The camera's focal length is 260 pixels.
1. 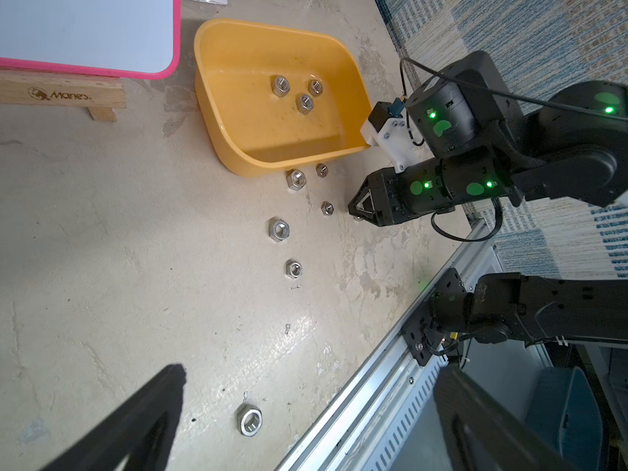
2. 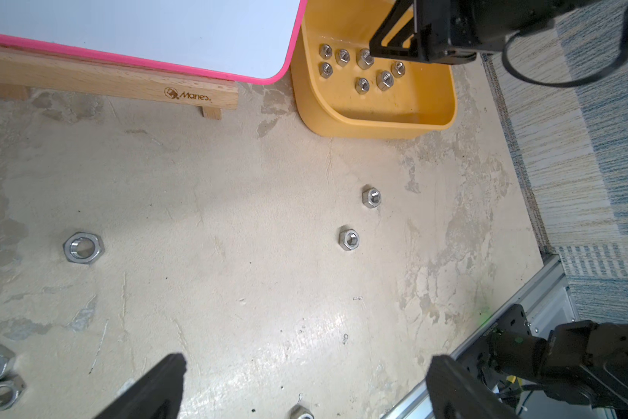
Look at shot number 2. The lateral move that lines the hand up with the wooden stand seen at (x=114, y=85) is 15.0 centimetres to the left.
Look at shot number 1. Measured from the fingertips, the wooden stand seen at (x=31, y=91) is 27.3 centimetres away.
